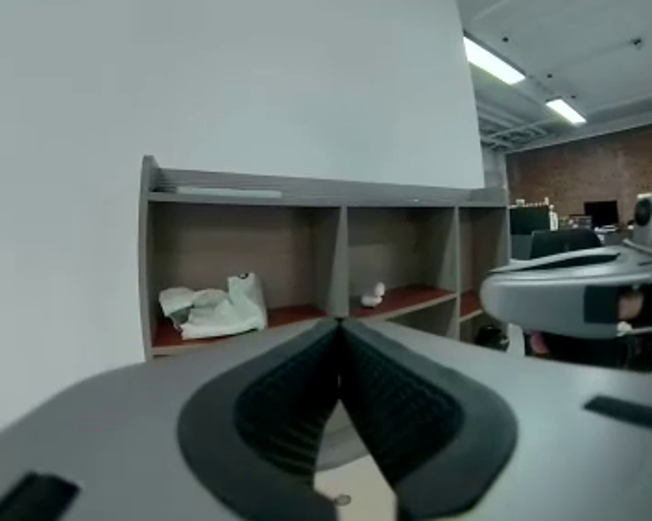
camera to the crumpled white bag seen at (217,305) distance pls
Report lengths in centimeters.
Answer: About 42.5cm from the camera.
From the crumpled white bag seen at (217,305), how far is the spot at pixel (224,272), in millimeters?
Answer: roughly 116mm
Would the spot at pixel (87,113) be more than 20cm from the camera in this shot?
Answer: yes
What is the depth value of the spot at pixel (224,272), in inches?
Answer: It's about 20.8in away.
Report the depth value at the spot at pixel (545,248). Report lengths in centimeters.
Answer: It's roughly 109.1cm from the lens.
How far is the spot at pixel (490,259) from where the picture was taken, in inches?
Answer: The spot at pixel (490,259) sits about 31.2in away.
